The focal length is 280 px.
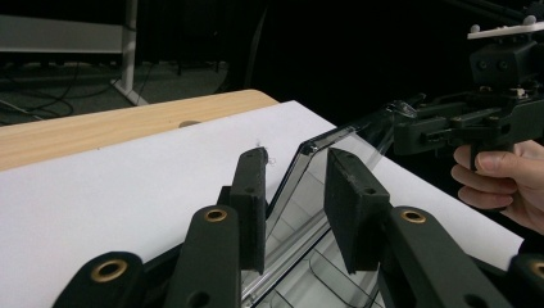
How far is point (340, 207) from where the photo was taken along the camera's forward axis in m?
0.09

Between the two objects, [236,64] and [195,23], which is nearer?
[236,64]

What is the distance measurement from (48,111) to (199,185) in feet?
4.89

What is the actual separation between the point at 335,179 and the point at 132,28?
175.7cm

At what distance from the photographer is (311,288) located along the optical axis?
24.2 centimetres

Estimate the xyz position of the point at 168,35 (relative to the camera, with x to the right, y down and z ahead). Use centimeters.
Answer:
(-78.6, -90.3, 210.4)

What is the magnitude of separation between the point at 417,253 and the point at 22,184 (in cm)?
29.6

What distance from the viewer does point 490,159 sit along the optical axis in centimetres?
21.9

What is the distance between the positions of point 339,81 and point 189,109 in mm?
819

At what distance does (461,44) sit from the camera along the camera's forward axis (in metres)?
0.87

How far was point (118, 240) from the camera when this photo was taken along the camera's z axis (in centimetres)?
21.9

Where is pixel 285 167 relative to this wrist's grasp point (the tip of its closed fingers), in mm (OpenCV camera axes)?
(8, 11, 267)

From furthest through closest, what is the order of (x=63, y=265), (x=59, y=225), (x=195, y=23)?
(x=195, y=23) → (x=59, y=225) → (x=63, y=265)

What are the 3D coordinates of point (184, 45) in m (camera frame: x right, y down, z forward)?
(-0.710, -0.876, 2.237)

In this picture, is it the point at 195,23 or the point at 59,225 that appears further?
the point at 195,23

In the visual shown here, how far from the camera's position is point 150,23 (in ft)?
6.46

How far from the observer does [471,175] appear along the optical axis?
26.2 centimetres

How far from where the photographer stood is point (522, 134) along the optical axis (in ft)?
0.67

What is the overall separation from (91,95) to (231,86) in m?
0.80

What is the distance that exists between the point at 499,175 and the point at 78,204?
0.35 meters

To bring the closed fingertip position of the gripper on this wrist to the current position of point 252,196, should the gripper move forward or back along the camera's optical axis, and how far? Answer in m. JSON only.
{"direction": "back", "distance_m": 0.039}

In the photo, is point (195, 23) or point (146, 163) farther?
point (195, 23)

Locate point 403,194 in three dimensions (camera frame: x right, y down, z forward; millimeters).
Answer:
(201, 62, 425)

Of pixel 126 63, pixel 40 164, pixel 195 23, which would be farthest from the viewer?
pixel 195 23

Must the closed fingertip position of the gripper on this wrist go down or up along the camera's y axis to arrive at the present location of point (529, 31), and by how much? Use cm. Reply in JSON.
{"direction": "up", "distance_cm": 10.2}

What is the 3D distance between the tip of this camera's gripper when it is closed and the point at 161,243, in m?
0.17

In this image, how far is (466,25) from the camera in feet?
2.79
